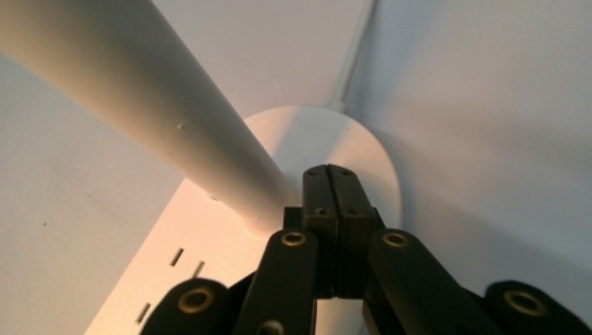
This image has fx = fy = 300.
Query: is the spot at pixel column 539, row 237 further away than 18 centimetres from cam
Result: No.
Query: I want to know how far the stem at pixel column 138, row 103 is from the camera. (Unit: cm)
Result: It's about 5.2 centimetres away.
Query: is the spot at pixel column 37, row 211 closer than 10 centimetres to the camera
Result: No.
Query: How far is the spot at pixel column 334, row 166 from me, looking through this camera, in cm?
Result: About 11.7 centimetres.
